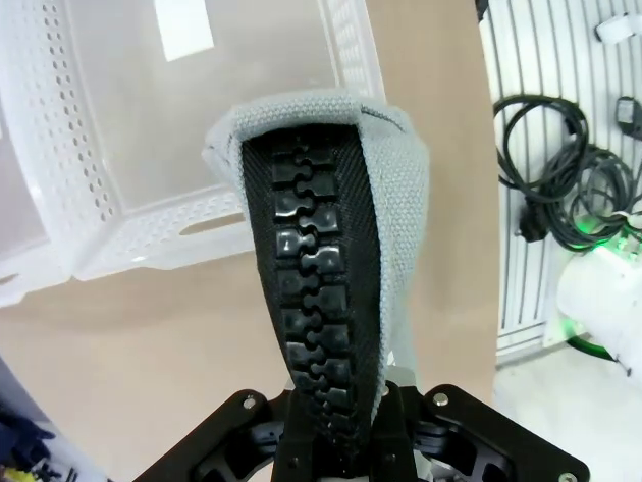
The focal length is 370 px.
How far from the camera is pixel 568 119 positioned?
1.234 ft

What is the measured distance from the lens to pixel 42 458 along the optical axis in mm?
1857

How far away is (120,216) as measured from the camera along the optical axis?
10.15 inches

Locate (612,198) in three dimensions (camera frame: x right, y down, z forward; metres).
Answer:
(0.401, -0.061, 0.394)

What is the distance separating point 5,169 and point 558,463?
398mm

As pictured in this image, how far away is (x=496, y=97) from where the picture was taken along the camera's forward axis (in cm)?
37.3

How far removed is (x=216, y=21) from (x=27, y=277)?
0.230 metres

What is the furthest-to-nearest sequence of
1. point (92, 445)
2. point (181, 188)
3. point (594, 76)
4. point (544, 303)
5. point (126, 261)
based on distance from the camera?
point (544, 303) > point (92, 445) > point (594, 76) > point (181, 188) > point (126, 261)

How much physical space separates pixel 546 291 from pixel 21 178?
26.44 inches

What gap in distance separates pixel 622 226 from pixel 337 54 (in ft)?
1.456

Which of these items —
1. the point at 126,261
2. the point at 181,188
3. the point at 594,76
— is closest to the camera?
the point at 126,261

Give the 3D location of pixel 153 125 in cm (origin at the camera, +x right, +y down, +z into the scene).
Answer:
(-12.0, -8.3, 23.8)

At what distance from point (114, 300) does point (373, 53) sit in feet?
0.966

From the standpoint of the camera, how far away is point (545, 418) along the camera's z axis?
105.3cm

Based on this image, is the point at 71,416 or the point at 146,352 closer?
the point at 146,352

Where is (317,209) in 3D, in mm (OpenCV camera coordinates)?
(-1, -6, 67)

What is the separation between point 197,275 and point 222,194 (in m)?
0.078

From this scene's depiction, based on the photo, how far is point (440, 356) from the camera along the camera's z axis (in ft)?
1.137

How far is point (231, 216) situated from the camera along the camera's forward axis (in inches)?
9.14

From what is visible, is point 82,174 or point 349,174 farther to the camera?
point 82,174

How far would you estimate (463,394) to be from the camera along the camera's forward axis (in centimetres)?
9.9

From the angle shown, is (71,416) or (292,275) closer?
(292,275)

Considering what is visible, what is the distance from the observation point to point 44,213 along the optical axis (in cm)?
18.5
